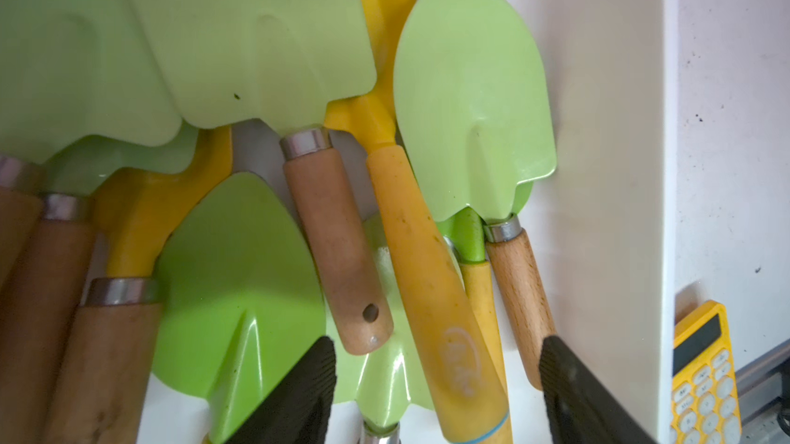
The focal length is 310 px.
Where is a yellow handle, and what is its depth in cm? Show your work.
Pixel: (424, 267)
Edge pixels: (402, 302), (461, 284)
Span in the image = sqrt((461 - 402)**2 + (302 - 284)**2) = 62 px
Physical span ~ 2.2 cm
Distance from the camera = focal length * physical span / span in the image = 310 * 2.2 / 62 = 11.0 cm
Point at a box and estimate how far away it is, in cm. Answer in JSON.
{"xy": [613, 122], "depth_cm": 12.8}
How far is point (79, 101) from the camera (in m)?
0.092
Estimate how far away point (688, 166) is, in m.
0.209
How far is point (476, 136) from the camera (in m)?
0.143
